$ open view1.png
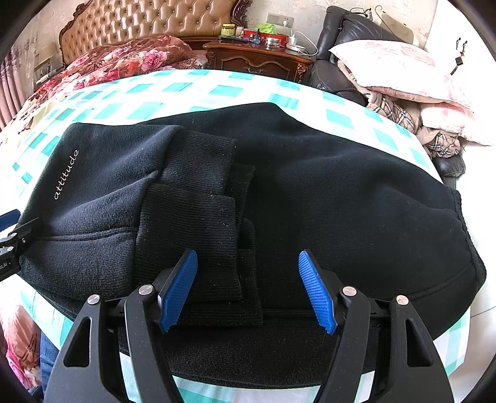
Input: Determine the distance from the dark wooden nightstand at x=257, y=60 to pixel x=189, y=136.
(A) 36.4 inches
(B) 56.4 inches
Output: A
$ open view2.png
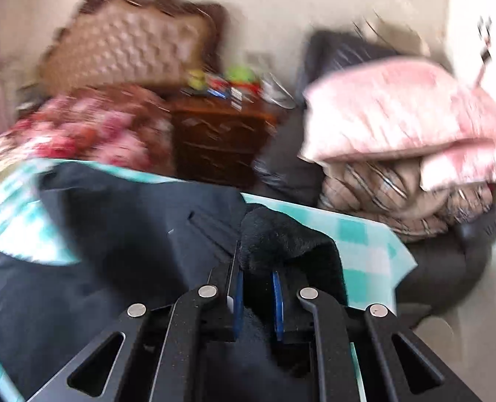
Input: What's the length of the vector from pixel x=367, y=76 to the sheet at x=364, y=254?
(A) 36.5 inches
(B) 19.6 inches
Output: B
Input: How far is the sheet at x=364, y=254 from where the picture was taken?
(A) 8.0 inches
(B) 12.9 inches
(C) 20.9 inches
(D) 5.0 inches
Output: B
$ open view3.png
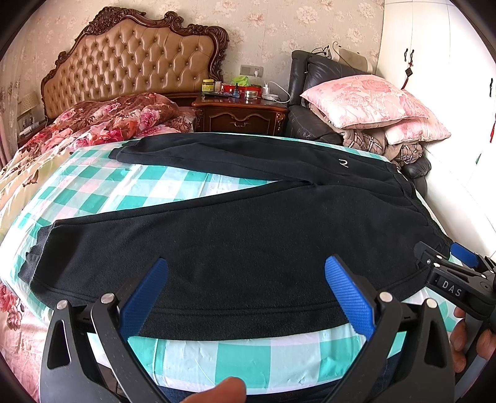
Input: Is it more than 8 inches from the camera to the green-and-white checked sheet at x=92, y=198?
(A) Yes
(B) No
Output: A
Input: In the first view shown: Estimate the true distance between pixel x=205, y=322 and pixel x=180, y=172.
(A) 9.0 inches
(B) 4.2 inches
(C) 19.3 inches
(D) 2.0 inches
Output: B
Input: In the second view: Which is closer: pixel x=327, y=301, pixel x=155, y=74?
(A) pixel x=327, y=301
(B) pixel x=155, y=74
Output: A
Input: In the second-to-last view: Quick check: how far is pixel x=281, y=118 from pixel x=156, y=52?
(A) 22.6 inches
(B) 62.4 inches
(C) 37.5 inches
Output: C
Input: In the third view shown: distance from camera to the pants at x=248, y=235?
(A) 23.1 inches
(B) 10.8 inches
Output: B
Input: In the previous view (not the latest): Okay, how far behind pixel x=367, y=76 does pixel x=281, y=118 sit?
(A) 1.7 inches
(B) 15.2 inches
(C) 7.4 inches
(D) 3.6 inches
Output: B
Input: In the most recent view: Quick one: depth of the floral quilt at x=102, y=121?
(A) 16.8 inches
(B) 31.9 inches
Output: B
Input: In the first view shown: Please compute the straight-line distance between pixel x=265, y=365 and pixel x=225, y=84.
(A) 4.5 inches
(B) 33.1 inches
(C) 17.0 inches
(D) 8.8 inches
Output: C
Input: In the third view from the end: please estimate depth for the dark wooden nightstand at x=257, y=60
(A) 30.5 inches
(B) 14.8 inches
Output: A
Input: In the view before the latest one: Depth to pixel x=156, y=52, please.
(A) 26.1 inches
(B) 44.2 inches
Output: B
